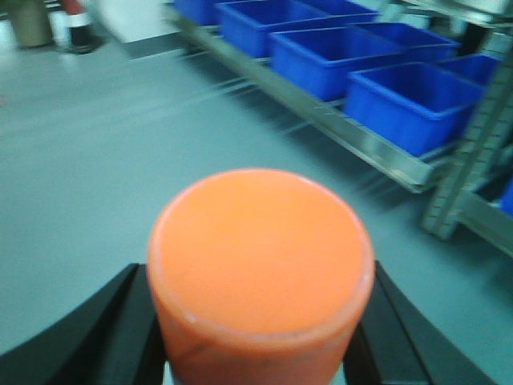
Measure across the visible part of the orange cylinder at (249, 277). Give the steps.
Real span ≈ 5.0 cm
Edges: (148, 277), (373, 277)
Apparent span = 373 - 148 = 225 px
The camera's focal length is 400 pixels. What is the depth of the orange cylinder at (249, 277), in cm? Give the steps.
Distance from the camera = focal length · real span / apparent span = 400 · 5.0 / 225 = 8.9 cm
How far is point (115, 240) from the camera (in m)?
1.453
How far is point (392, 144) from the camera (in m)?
1.333
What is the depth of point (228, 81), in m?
2.337
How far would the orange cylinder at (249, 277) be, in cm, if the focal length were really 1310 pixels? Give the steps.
Distance from the camera = focal length · real span / apparent span = 1310 · 5.0 / 225 = 29.1 cm
